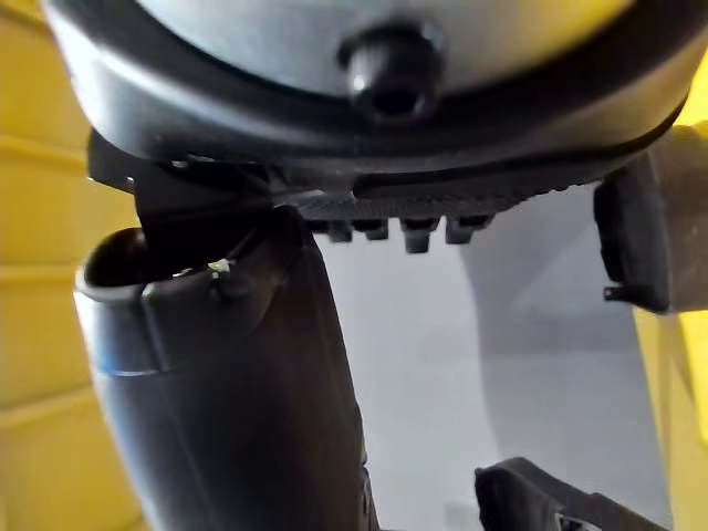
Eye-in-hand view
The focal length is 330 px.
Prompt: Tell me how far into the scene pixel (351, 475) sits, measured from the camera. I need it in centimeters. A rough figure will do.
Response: It's roughly 8 cm from the lens.

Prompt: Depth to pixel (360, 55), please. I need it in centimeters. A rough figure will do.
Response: Roughly 5 cm.

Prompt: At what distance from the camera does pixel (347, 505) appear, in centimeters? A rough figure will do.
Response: Depth: 8 cm.

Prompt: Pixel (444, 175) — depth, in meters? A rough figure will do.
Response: About 0.07 m from the camera.

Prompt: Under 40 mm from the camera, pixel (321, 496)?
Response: Nope

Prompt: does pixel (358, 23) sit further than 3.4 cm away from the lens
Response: Yep

